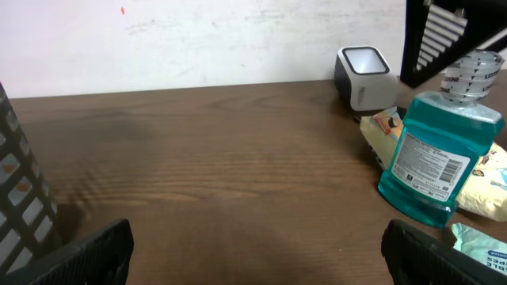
The axial distance from the jaws to the bottle is 5.3 inches.
The lateral correction needed for the bottle is to the right.
